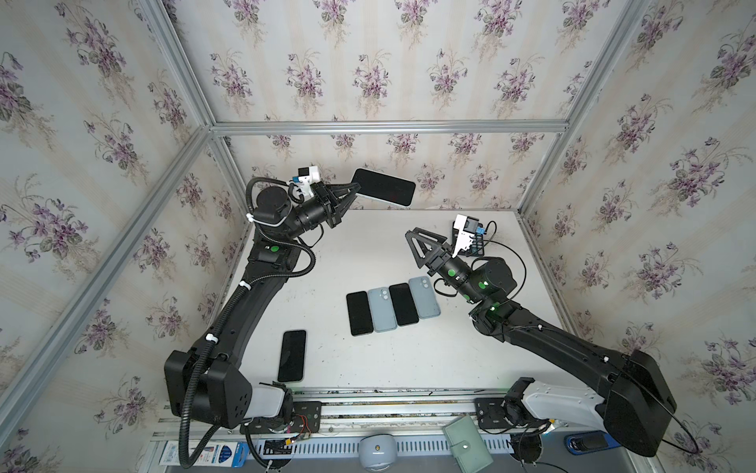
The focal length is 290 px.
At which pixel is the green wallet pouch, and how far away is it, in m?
(464, 438), 0.708 m
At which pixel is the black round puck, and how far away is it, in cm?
(527, 445), 72.0 cm
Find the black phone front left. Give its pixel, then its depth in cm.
(291, 368), 80.7 cm
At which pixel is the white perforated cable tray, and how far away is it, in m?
(425, 444), 0.710 m
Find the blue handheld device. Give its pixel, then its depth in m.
(583, 443), 0.664 m
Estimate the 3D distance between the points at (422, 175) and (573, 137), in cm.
53.6
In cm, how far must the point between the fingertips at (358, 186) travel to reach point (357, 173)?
3.9
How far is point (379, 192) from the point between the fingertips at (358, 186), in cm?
5.1
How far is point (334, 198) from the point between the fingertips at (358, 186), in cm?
7.1
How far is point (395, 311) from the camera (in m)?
0.932
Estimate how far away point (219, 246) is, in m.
0.994
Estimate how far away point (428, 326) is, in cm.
91.3
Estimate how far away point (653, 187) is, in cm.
72.0
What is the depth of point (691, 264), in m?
0.636
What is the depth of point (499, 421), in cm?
73.5
